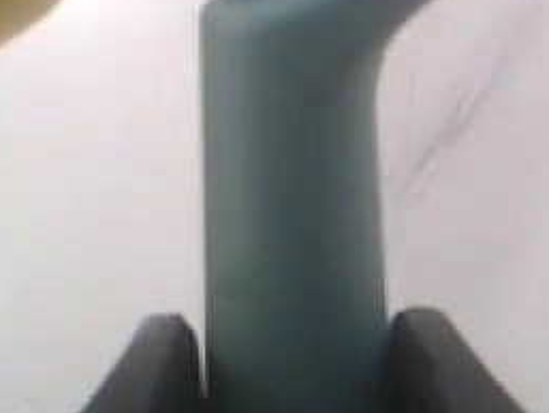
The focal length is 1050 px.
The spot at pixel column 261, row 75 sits 102 mm from the camera.
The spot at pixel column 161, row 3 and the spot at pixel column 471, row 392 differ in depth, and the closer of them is the spot at pixel column 471, row 392.
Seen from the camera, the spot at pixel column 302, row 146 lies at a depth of 103 mm.
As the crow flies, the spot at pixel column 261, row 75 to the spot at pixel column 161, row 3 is 312 mm.
